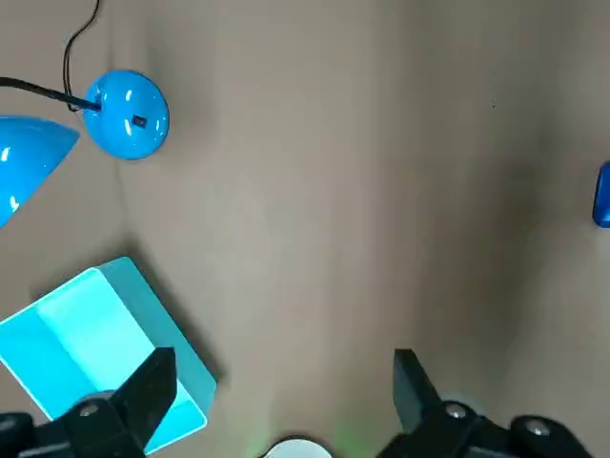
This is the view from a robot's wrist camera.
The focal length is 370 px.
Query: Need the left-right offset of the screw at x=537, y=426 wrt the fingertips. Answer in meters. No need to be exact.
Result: 0.07 meters to the right
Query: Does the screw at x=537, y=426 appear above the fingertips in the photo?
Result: no
